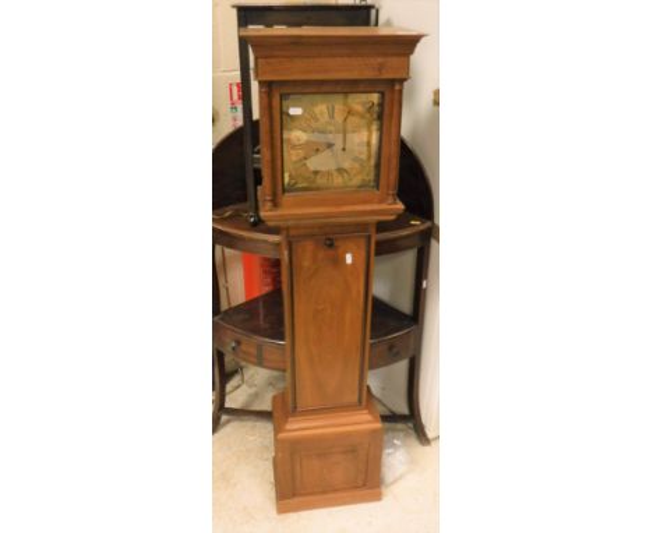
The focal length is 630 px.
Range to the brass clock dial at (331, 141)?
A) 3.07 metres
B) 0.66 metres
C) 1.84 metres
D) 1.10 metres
C
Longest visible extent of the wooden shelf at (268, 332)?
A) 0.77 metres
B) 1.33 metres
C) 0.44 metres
A
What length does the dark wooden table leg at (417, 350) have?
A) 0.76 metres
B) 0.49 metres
A
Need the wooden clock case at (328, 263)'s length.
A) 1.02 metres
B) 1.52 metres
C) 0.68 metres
B
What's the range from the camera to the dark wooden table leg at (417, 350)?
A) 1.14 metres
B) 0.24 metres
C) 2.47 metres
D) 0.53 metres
C
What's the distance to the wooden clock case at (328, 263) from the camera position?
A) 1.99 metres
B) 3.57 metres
A
